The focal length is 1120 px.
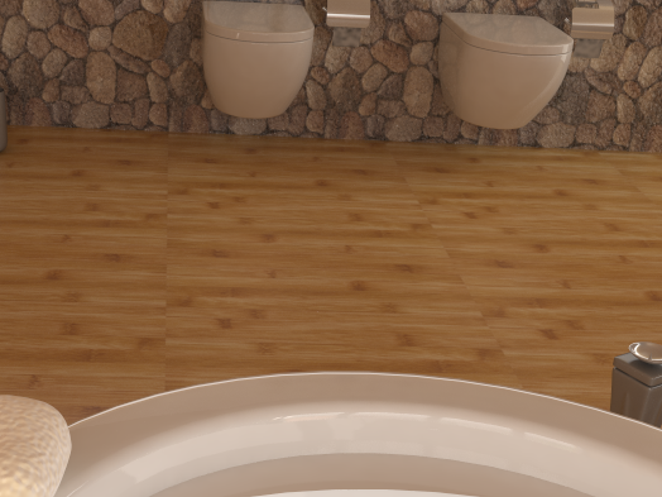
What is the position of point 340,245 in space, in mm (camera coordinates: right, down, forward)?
(26, -7, 3359)

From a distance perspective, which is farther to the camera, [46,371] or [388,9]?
[388,9]

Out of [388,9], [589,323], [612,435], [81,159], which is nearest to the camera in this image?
[612,435]

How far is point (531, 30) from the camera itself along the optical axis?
397 centimetres

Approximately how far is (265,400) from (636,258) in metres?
2.55

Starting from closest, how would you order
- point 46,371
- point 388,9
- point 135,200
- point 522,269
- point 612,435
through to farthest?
point 612,435
point 46,371
point 522,269
point 135,200
point 388,9

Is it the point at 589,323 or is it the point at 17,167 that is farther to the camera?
the point at 17,167

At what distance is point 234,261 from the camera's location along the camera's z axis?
318 centimetres

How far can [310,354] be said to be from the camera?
2.71 metres

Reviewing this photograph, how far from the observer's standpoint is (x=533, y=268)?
3338mm

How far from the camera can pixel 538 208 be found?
3828 mm

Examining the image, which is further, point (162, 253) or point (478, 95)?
point (478, 95)

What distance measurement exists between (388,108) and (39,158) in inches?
52.4

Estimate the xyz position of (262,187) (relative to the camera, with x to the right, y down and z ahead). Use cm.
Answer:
(-23, -20, 377)

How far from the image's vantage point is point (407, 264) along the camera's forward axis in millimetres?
3273

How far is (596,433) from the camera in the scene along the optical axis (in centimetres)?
115

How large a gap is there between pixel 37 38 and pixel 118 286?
57.6 inches

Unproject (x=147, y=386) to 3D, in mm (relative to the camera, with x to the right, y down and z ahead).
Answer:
(-413, 310, 2488)

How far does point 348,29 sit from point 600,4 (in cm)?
92

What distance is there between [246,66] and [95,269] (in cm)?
98

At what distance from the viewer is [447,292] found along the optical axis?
312cm

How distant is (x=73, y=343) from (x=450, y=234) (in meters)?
1.35

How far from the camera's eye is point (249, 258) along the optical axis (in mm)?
3206
